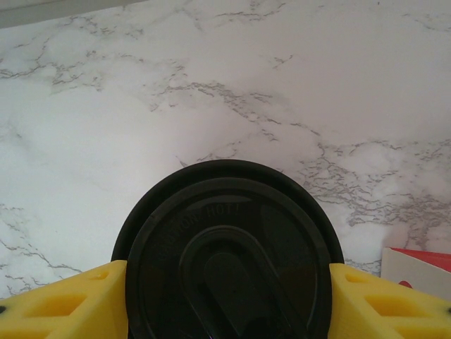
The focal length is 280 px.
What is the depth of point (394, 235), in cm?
16.5
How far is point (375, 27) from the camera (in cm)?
17.9
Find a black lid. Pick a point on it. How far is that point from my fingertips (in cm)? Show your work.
Where the fingertips would meet: at (227, 279), depth ≈ 9.3 cm
Black lid: at (229, 259), depth ≈ 9.1 cm
Forward = object depth - fingertip depth = 9.1 - 9.3 = -0.2 cm
Right of the fingertips ≈ 0.1 cm
Down from the fingertips ≈ -0.7 cm
Distance = √(forward² + right² + down²) = √((-0.2)² + 0.1² + (-0.7)²) = 0.7 cm
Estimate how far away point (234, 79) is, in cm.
19.3
